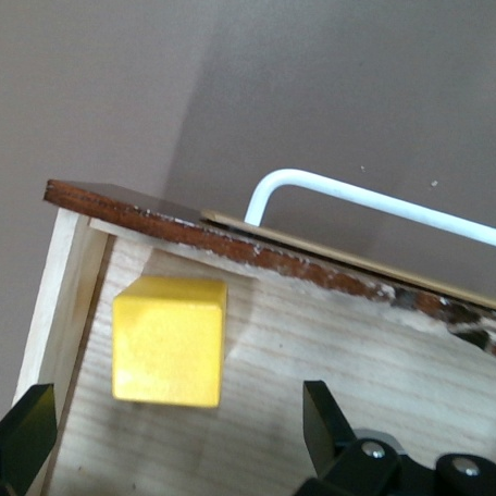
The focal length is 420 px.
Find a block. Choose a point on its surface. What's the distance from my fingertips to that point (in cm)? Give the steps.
Where the fingertips would meet: pixel (179, 389), depth ≈ 16.4 cm
Block: pixel (168, 341), depth ≈ 19.0 cm
Forward = object depth - fingertip depth = 19.0 - 16.4 = 2.6 cm
Right of the fingertips ≈ -0.7 cm
Down from the fingertips ≈ -1.3 cm
Distance = √(forward² + right² + down²) = √(2.6² + (-0.7)² + (-1.3)²) = 3.0 cm
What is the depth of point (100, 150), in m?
0.343
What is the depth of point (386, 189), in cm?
32.4
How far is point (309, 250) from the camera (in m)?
0.181
